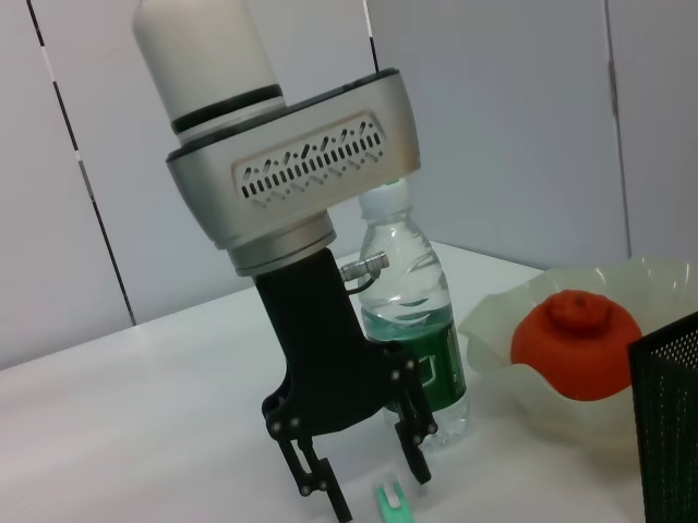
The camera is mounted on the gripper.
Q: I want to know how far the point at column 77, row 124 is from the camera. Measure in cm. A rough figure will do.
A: Approx. 79 centimeters.
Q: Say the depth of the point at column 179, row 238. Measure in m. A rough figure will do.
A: Approx. 0.86 meters.
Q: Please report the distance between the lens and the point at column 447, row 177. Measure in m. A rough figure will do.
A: Approx. 0.85 meters.
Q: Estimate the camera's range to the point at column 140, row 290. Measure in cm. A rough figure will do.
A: Approx. 86 centimeters.
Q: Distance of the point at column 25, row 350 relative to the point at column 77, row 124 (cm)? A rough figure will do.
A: Approx. 28 centimeters.
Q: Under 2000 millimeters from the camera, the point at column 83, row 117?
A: Yep.
